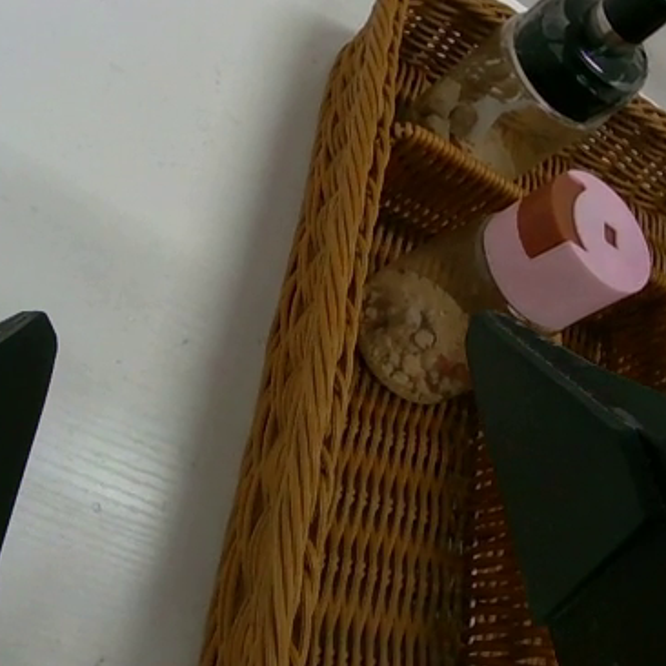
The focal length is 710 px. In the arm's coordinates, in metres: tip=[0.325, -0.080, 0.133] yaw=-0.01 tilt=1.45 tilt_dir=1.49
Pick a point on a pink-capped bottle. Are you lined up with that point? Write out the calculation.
Pink-capped bottle: pixel (565, 250)
Spot straight below the gripper: (88, 462)
Offset right in the image ≈ 0.111 m
Offset up in the image ≈ 0.053 m
Image right, in the arm's axes = (cos(yaw), sin(yaw)) = (cos(-0.01), sin(-0.01)) = (1.000, -0.010)
Image up, in the arm's axes = (-sin(yaw), cos(yaw)) = (0.010, 1.000)
Move = offset right × image right + offset up × image up = 0.111 × (1.000, -0.010) + 0.053 × (0.010, 1.000) = (0.112, 0.052) m
Goal = tip + move = (0.325, -0.080) + (0.112, 0.052) = (0.437, -0.028) m
Distance to move = √(0.112² + 0.052²) = 0.123 m
Lined up (within 0.02 m)? 0.123 ≥ 0.02, so no
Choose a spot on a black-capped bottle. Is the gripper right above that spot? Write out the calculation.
Black-capped bottle: pixel (585, 50)
Spot straight below the gripper: (88, 462)
Offset right in the image ≈ 0.147 m
Offset up in the image ≈ 0.157 m
Image right, in the arm's axes = (cos(yaw), sin(yaw)) = (cos(-0.01), sin(-0.01)) = (1.000, -0.010)
Image up, in the arm's axes = (-sin(yaw), cos(yaw)) = (0.010, 1.000)
Move = offset right × image right + offset up × image up = 0.147 × (1.000, -0.010) + 0.157 × (0.010, 1.000) = (0.149, 0.156) m
Goal = tip + move = (0.325, -0.080) + (0.149, 0.156) = (0.474, 0.076) m
Distance to move = √(0.149² + 0.156²) = 0.216 m
Lined up (within 0.02 m)? 0.216 ≥ 0.02, so no
